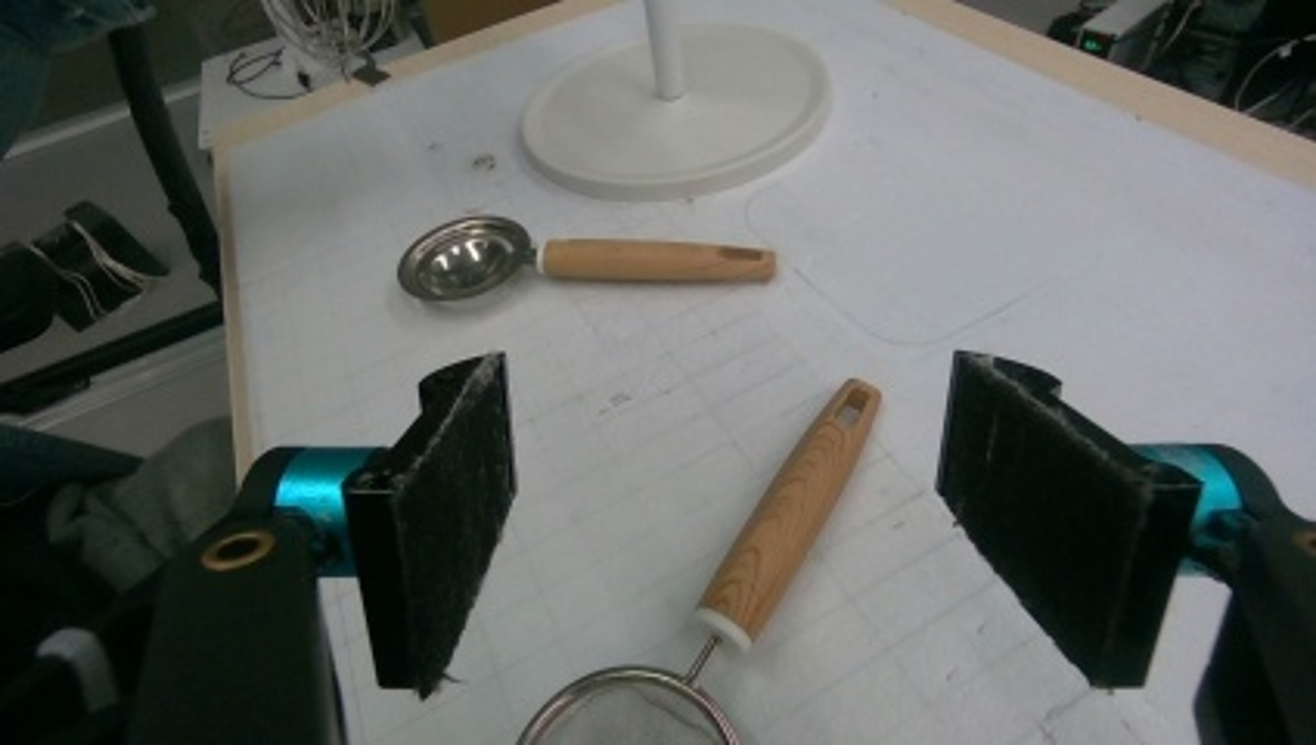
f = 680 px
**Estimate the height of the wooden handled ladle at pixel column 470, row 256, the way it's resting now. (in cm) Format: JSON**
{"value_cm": 2.0}

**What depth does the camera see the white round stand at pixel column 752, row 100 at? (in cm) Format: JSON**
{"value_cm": 43.4}

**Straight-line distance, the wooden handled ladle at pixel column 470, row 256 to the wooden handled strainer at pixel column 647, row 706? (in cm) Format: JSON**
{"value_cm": 25.5}

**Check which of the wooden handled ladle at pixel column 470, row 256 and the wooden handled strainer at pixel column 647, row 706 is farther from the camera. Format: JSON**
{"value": "wooden handled ladle"}

